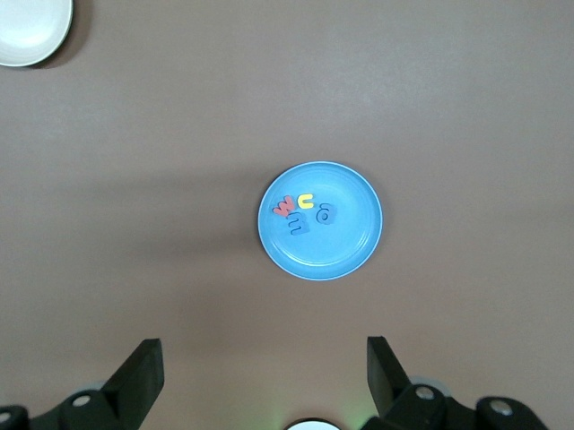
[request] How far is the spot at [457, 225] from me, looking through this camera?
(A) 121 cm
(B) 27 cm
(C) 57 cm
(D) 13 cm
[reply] C
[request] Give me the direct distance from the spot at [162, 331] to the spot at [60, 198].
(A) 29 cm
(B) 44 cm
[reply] A
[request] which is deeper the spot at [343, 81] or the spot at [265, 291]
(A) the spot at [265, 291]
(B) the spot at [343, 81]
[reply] A
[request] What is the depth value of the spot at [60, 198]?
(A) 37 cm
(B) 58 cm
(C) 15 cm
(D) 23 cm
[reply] B
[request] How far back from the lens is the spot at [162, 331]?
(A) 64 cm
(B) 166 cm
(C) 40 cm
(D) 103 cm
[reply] A
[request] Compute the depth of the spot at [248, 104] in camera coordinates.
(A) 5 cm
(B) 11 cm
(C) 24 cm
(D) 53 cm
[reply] D
